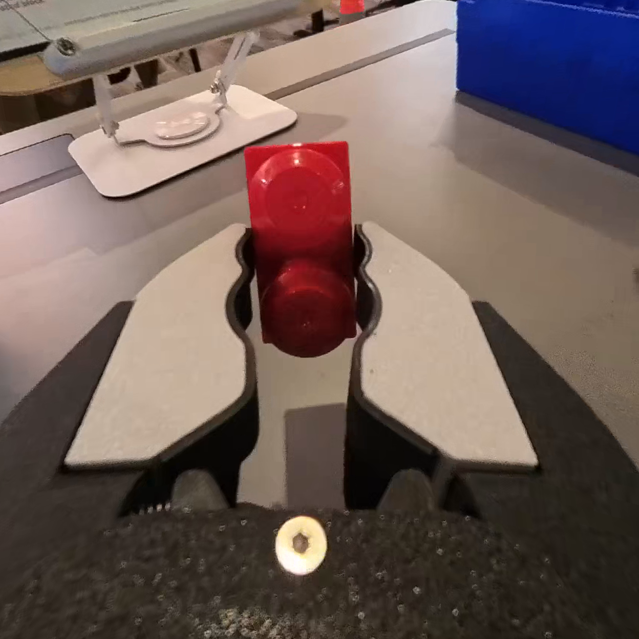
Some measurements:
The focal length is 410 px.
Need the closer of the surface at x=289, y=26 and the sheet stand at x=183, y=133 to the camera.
sheet stand at x=183, y=133

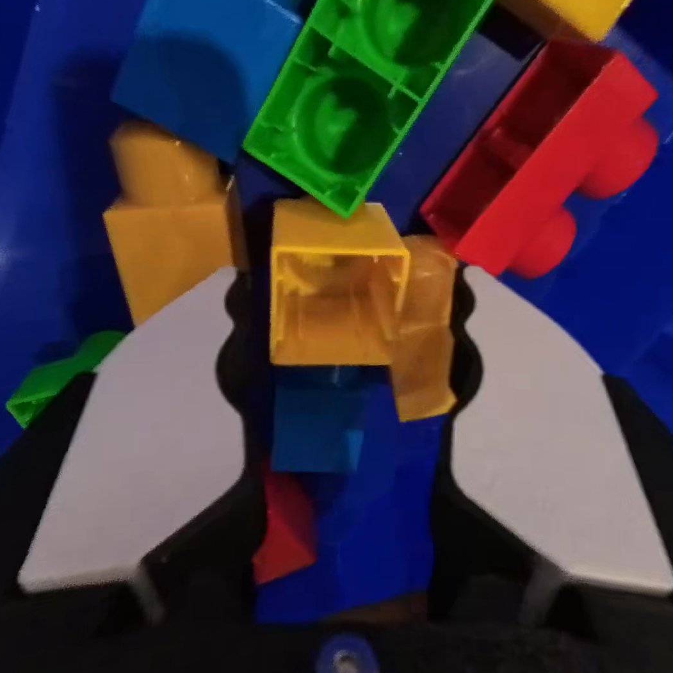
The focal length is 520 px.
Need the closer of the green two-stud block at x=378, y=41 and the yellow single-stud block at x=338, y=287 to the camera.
green two-stud block

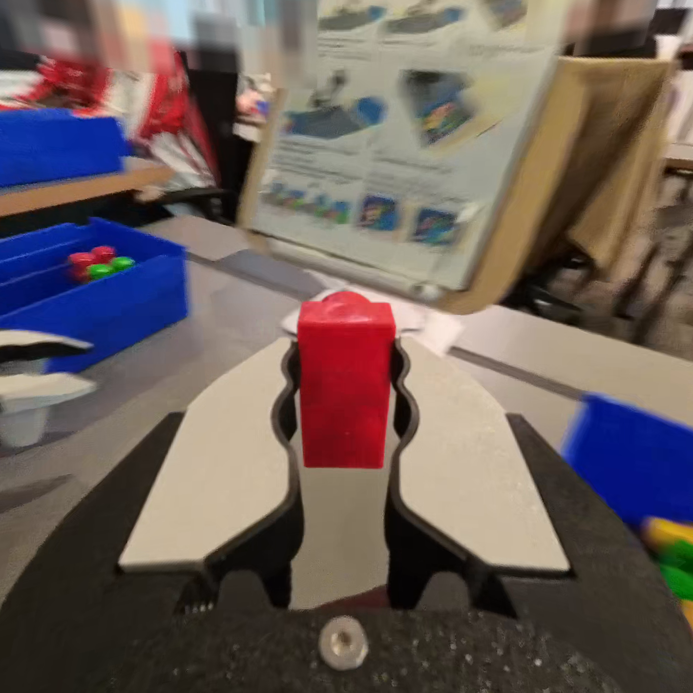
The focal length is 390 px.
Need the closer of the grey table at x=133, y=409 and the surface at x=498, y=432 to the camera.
surface at x=498, y=432

